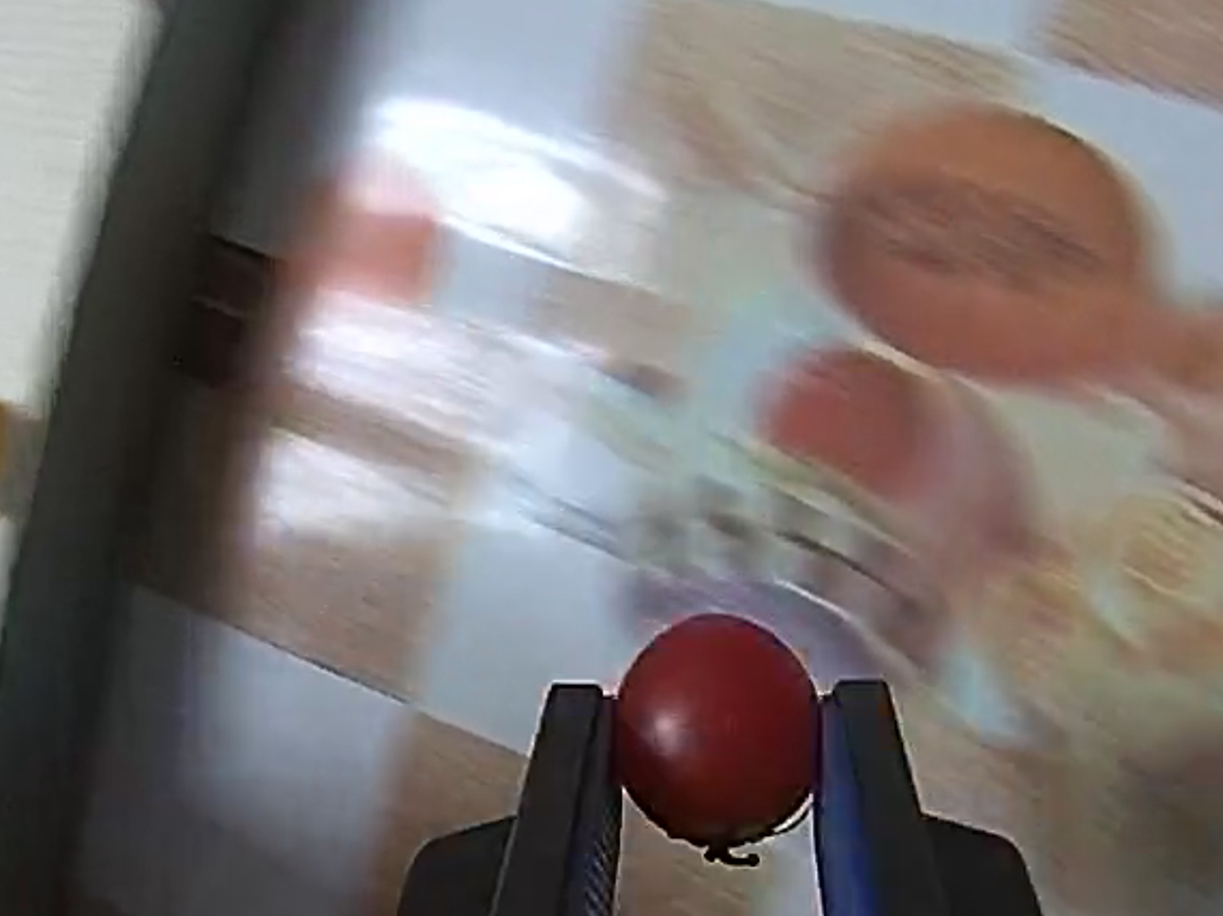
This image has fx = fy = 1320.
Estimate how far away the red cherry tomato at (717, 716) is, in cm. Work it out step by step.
Actual size ≈ 2.2 cm
Endpoints: (710, 852), (723, 614)
Apparent size = √((723 - 710)² + (852 - 614)²) = 238 px
Distance = focal length · actual size / apparent size = 1320 · 2.2 / 238 = 12.2 cm
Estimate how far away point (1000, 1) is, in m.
0.20
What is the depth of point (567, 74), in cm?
21.7
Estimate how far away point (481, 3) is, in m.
0.22
